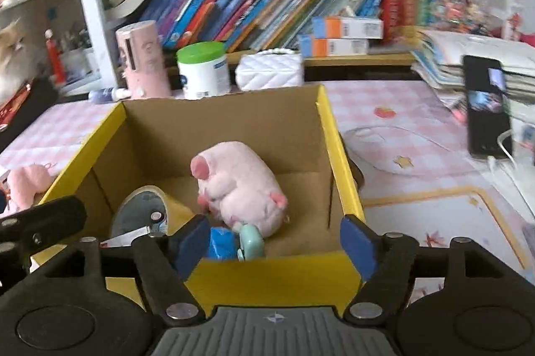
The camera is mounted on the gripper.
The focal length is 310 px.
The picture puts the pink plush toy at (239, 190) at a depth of 30 cm.
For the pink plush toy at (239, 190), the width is 7 cm.
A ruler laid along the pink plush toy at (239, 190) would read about 11 cm.
